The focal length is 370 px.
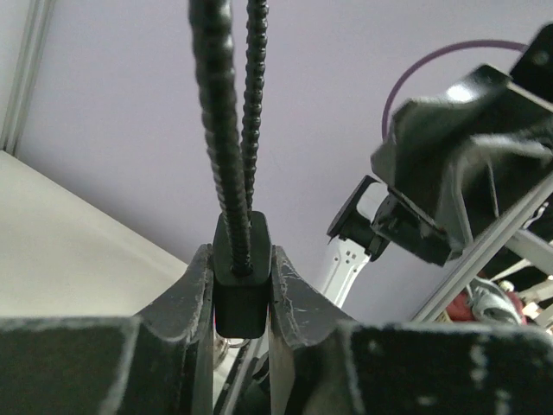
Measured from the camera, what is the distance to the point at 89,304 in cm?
60.5

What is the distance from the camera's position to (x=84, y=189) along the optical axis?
88.9 cm

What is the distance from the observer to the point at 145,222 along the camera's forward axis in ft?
2.912

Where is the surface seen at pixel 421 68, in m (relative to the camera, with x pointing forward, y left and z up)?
(0.686, -0.260, 0.250)

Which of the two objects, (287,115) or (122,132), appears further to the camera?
(122,132)

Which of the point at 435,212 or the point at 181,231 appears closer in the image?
the point at 435,212

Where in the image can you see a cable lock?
(241,298)

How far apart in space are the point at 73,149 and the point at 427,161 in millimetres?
870

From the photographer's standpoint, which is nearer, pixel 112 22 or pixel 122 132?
pixel 112 22

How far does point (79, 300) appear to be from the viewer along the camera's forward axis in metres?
0.601

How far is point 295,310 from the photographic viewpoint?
0.276 feet

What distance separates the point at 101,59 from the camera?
785 mm

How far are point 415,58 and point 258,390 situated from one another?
618 mm

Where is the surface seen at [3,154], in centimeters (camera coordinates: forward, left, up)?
(83.9, 65.4, 12.7)

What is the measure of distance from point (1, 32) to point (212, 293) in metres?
0.899

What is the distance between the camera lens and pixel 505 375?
0.034 metres

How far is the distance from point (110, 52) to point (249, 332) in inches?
32.84

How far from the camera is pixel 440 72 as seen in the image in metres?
0.683
